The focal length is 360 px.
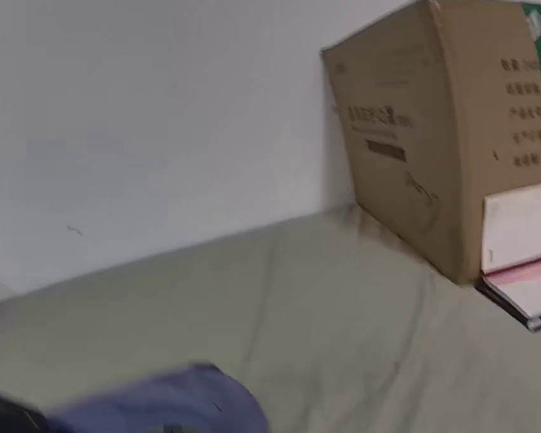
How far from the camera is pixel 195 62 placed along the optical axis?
3.334 feet

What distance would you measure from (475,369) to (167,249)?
962 mm

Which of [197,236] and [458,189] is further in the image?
[197,236]

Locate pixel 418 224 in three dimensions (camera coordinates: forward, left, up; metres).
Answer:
(0.776, -0.330, -0.008)

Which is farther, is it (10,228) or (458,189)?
(10,228)

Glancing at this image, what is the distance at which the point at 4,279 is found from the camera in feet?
3.51

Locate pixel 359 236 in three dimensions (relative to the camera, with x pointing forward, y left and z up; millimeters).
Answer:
(928, -233, -45)

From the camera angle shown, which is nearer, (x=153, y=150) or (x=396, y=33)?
(x=396, y=33)

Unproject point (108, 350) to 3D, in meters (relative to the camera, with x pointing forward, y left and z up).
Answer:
(0.619, 0.312, -0.263)

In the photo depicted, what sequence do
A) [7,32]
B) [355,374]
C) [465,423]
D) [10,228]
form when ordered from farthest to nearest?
[10,228], [7,32], [355,374], [465,423]

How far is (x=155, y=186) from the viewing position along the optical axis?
42.85 inches

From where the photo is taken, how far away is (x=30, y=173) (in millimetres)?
1002

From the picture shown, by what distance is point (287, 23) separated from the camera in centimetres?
102.9

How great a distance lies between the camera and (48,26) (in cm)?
89.9

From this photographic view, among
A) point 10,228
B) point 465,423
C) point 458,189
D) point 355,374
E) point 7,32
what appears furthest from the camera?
point 10,228

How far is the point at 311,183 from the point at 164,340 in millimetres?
718

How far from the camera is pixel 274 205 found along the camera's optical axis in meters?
1.17

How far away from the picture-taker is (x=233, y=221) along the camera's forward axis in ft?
3.80

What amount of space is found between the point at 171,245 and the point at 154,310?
1.342ft

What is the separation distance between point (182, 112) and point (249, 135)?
0.21 m

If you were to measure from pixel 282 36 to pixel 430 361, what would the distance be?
37.39 inches

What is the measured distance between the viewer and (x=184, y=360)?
1.827 feet

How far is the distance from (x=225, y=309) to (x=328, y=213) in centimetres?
55.8
